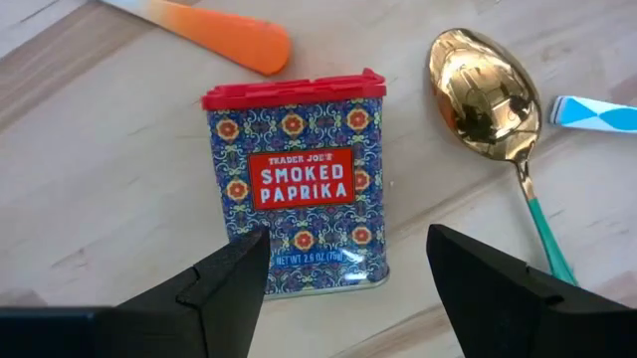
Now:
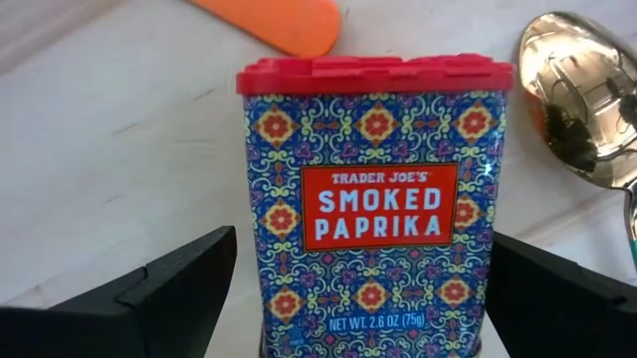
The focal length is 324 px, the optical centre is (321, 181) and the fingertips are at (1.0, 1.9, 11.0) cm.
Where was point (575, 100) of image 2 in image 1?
[479, 99]
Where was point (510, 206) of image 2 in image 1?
[434, 177]
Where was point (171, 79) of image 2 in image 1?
[169, 92]
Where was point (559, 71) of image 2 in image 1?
[468, 77]
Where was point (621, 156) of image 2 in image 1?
[511, 136]
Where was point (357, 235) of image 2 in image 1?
[290, 199]
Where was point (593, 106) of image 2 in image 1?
[491, 103]
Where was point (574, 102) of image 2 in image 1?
[479, 100]
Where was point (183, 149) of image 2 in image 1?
[181, 142]
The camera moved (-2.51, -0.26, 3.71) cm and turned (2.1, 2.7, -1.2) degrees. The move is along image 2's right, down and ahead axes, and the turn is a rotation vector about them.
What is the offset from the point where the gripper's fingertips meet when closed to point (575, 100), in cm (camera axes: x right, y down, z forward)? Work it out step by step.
In image 1: (479, 99)
Lens distortion: small
Corrected for the turn = (479, 99) rotated by (-2.1, -2.7, 1.2) degrees = (461, 116)
Parallax in x = 461 − 575 = -114 px
Pixels from centre = 461 − 321 = 140 px
Depth = (focal length × move right − pixels from centre × move ahead) ÷ parallax = (324 × (-2.51) − 140 × 3.71) ÷ (-114) = (-813.24 − 519.4) ÷ (-114) = -1332.64 ÷ (-114) = 11.7 cm
Right of the camera = (x − centre x) × depth ÷ focal length = (575 − 321) × 11.7 ÷ 324 = 9.2 cm
Down from the camera = (y − centre y) × depth ÷ focal length = (100 − 181) × 11.7 ÷ 324 = -2.9 cm
Offset = (right, down, depth) − fingertips = (9.2, -2.9, 11.7) − (1.0, 1.9, 11.0) = (8.2, -4.8, 0.7) cm
Between the fingers? no
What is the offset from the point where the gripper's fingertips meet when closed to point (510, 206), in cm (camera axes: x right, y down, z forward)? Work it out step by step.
In image 1: (434, 177)
Lens distortion: small
Corrected for the turn = (434, 177) rotated by (-2.1, -2.7, 1.2) degrees = (417, 191)
Parallax in x = 417 − 510 = -93 px
Pixels from centre = 417 − 321 = 96 px
Depth = (focal length × move right − pixels from centre × move ahead) ÷ parallax = (324 × (-2.51) − 96 × 3.71) ÷ (-93) = (-813.24 − 356.16) ÷ (-93) = -1169.4 ÷ (-93) = 12.6 cm
Right of the camera = (x − centre x) × depth ÷ focal length = (510 − 321) × 12.6 ÷ 324 = 7.4 cm
Down from the camera = (y − centre y) × depth ÷ focal length = (206 − 181) × 12.6 ÷ 324 = 1.0 cm
Offset = (right, down, depth) − fingertips = (7.4, 1.0, 12.6) − (1.0, 1.9, 11.0) = (6.4, -0.9, 1.6) cm
Between the fingers? no
